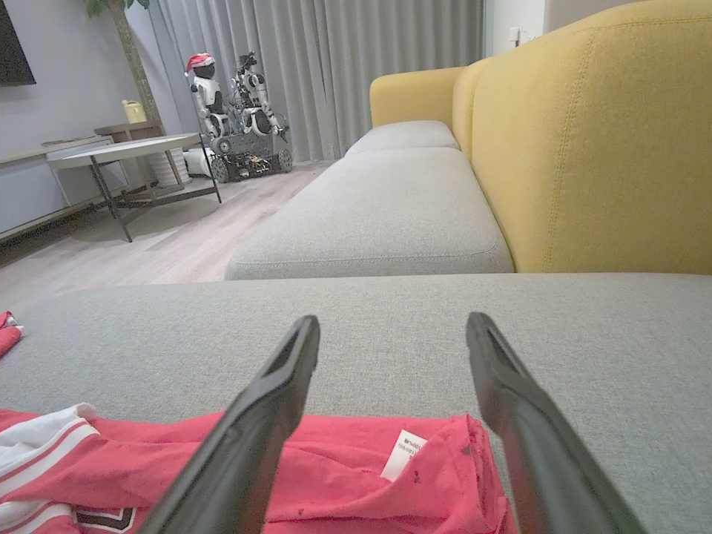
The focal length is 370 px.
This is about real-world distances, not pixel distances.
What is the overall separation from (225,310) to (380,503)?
0.332m

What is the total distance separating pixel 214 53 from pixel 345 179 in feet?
11.155

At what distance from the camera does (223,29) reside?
3621 mm

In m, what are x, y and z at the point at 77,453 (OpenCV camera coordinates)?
(-0.181, 0.121, 0.237)

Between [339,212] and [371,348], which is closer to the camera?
[371,348]

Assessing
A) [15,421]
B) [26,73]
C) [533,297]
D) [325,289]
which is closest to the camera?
[15,421]

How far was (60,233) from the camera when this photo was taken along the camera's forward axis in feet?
8.085

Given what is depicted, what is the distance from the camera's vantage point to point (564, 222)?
1.727 ft

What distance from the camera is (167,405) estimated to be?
1.026ft

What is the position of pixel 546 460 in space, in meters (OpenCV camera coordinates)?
(0.034, 0.035, 0.060)

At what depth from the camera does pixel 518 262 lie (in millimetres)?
647

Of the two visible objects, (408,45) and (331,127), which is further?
(331,127)

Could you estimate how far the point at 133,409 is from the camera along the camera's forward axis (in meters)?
0.315

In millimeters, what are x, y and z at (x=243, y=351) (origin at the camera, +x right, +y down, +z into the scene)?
(-111, 84, 366)

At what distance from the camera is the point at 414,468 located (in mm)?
194

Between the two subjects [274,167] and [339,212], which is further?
[274,167]

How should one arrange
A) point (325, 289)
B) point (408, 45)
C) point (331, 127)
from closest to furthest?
point (325, 289), point (408, 45), point (331, 127)

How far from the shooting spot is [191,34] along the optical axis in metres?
3.697

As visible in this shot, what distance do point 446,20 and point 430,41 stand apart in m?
0.203

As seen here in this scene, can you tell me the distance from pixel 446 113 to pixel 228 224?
1.692 m

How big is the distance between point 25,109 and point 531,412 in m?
3.423

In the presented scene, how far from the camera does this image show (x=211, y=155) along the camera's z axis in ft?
11.302

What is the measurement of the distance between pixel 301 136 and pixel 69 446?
3.931 meters
